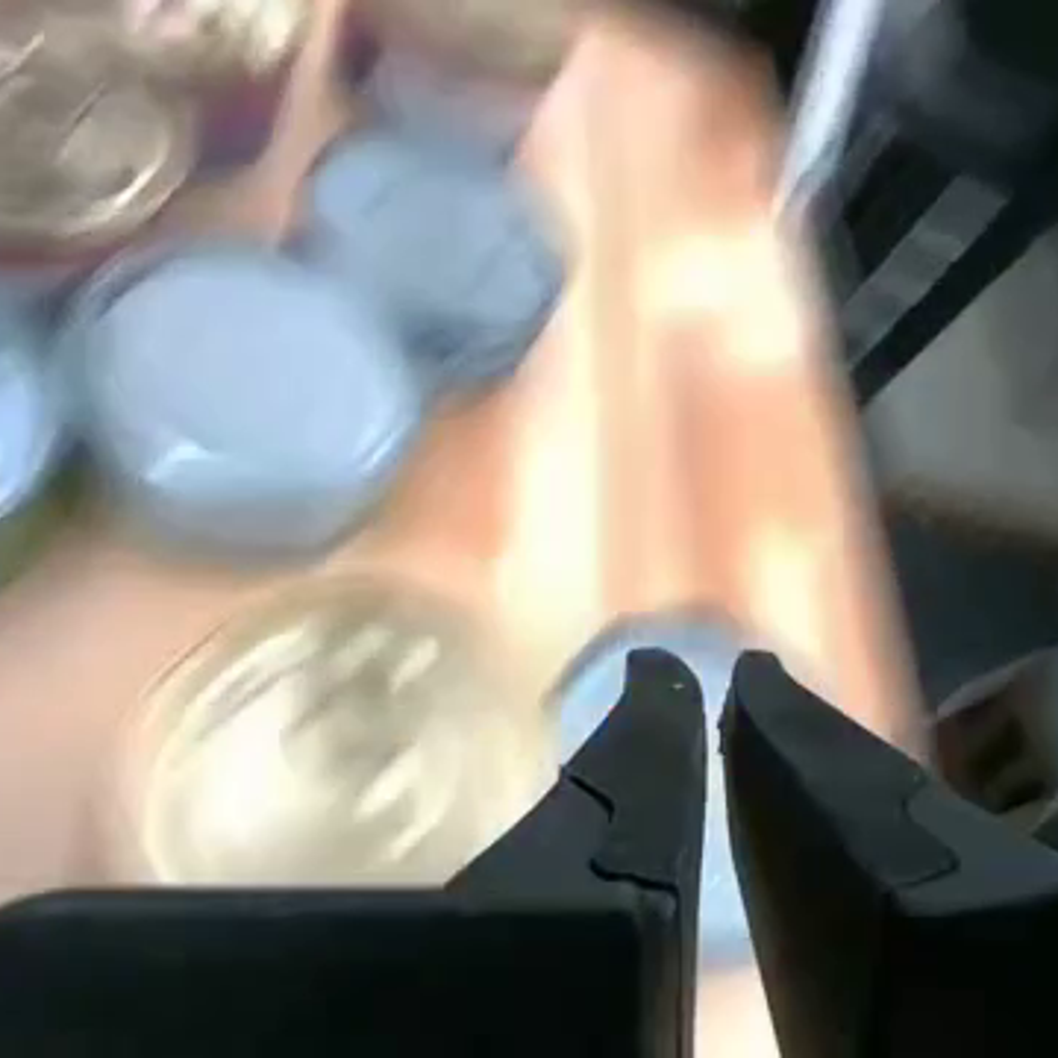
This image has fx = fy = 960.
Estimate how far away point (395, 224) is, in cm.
28.8
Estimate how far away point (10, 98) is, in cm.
23.3
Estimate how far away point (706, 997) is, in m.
0.234
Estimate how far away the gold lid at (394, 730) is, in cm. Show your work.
Real size ≈ 7.9 cm
Edges: (145, 730), (551, 730)
Size in the image = 551 - 145 = 406 px
Depth = focal length · real size / size in the image = 960 · 7.9 / 406 = 18.7 cm
